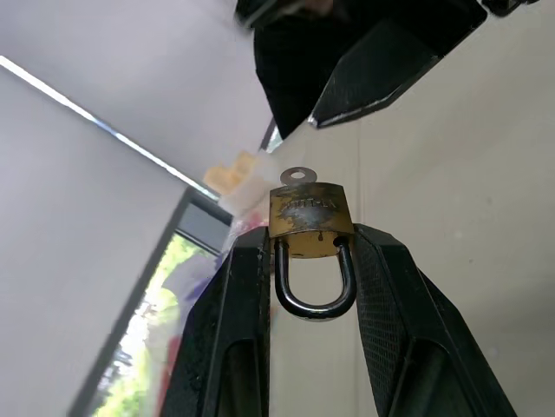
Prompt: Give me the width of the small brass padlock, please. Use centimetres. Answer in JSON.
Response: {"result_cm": 2.2}

